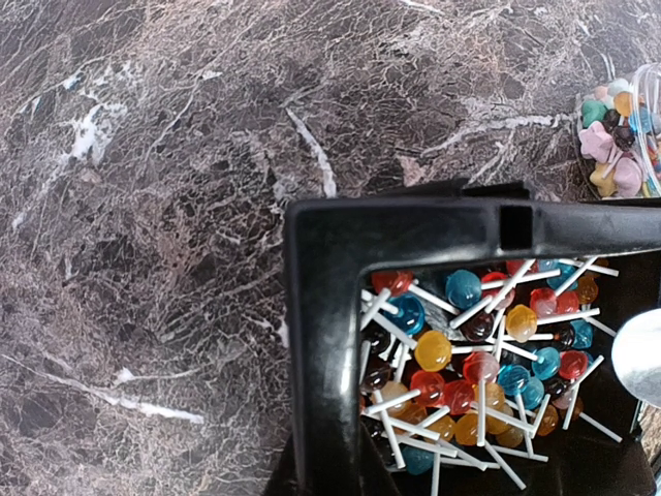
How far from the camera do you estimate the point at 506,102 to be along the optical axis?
163 mm

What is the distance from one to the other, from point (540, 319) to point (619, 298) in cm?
5.1

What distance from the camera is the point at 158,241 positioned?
14.1 cm

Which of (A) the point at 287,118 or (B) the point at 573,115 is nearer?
(A) the point at 287,118

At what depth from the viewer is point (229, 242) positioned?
145 millimetres

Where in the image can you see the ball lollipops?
[485,362]

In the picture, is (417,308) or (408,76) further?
(408,76)

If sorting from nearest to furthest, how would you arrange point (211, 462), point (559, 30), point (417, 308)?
point (417, 308), point (211, 462), point (559, 30)

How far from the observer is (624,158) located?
14.2 centimetres

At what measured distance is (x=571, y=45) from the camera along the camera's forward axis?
0.566 feet

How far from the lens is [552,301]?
0.13 m

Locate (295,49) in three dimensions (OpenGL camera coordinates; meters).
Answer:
(-0.012, 0.093, -0.148)

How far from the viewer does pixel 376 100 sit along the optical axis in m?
0.15

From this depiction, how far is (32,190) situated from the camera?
0.13 m

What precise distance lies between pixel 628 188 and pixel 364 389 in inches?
7.30

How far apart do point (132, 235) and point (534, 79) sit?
0.752 ft

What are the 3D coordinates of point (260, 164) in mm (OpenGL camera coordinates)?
(-26, 36, -146)

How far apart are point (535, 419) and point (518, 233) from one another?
0.13m
